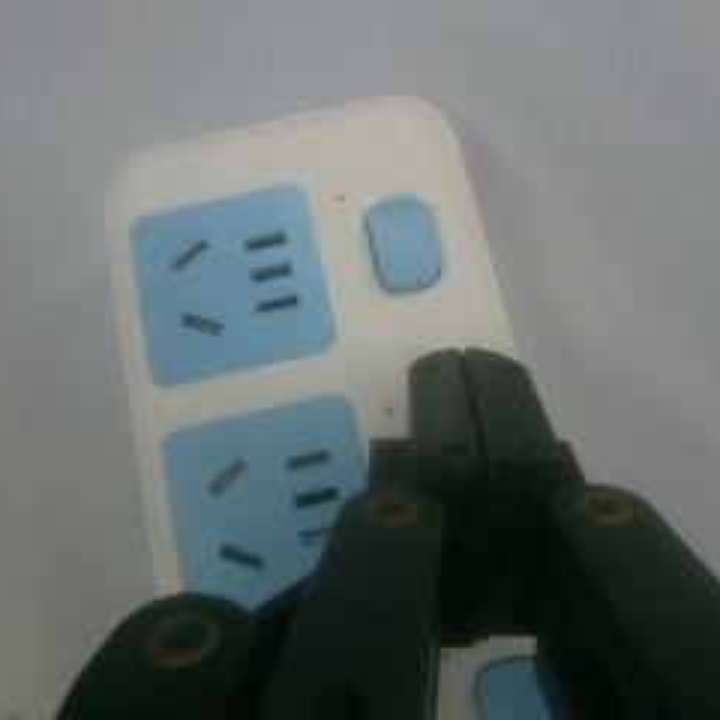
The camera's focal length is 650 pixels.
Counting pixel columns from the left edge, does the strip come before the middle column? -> yes
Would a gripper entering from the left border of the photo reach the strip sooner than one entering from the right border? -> yes
